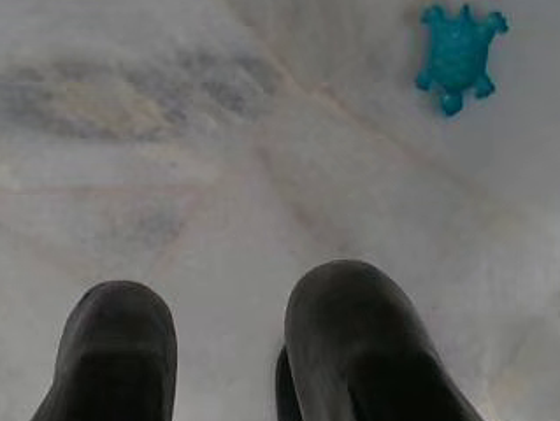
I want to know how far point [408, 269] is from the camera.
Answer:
About 64.5 cm.
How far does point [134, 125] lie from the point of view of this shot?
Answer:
About 64.2 cm.
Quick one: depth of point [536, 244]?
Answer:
About 65.1 cm.
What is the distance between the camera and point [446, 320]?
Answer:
About 64.5 cm.
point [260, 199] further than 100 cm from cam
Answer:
No.
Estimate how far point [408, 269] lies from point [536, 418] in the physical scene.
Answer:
About 17.2 cm.
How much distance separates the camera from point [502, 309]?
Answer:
About 64.7 cm.
